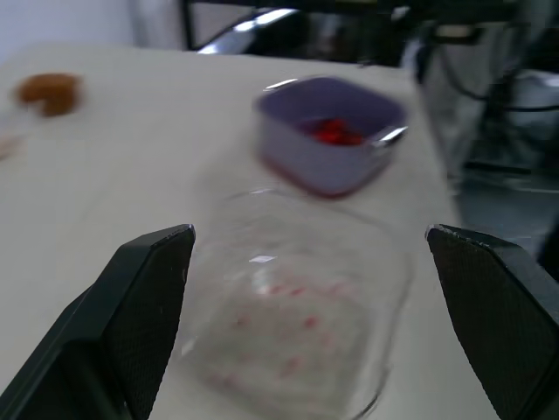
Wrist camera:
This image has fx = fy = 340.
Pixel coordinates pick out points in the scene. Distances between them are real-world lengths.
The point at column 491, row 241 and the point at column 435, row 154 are forty-two centimetres apart.
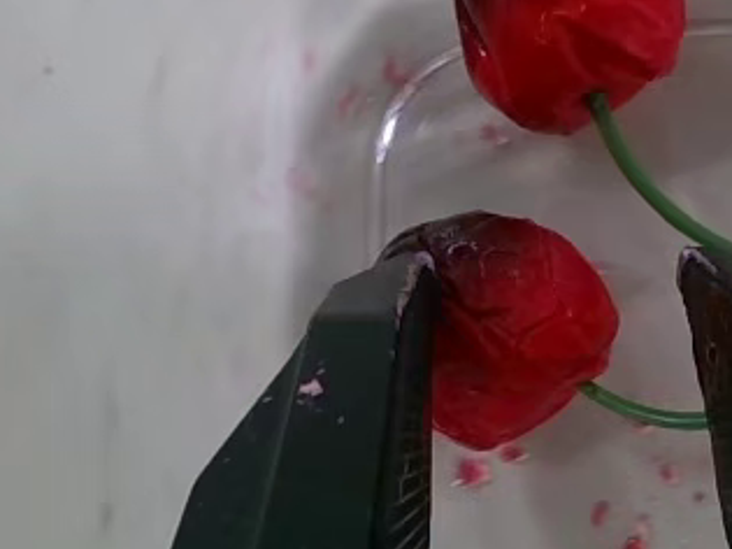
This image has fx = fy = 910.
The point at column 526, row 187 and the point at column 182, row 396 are six centimetres apart.
